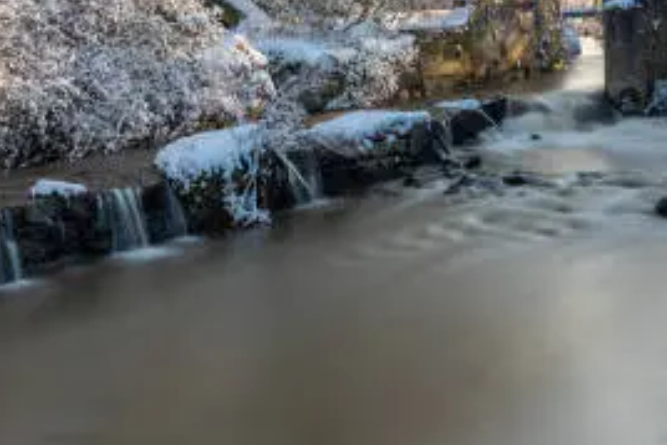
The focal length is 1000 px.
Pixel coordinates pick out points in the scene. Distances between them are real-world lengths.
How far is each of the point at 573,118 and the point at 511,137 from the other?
1.85 m

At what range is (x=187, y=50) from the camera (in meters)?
13.1

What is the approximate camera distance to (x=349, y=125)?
11873mm

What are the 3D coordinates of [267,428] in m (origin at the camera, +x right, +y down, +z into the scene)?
(-0.33, 1.03, 5.06)

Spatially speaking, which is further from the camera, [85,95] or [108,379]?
[85,95]

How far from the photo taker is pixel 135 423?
17.1 ft

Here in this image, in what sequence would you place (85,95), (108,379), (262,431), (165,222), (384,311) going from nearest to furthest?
(262,431)
(108,379)
(384,311)
(165,222)
(85,95)

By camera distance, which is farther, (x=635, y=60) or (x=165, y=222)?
(x=635, y=60)

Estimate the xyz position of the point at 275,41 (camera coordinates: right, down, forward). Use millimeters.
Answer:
(-940, -2932, 16028)

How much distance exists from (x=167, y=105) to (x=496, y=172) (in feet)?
14.0

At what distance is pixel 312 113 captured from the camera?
15486 millimetres

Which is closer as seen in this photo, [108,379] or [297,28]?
[108,379]

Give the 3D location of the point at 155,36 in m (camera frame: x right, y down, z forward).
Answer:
(-2.29, -2.41, 12.82)

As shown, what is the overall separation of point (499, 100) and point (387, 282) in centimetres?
841

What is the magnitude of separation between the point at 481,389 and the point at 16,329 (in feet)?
10.9

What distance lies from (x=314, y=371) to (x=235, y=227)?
4.02 m

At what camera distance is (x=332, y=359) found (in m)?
6.17

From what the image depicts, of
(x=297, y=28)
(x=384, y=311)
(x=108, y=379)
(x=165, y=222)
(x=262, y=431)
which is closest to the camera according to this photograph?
(x=262, y=431)

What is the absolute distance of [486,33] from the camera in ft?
66.2

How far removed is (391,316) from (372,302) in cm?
42

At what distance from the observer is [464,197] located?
1095 cm

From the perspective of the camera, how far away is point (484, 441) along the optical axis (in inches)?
188

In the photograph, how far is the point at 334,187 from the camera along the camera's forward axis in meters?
11.3
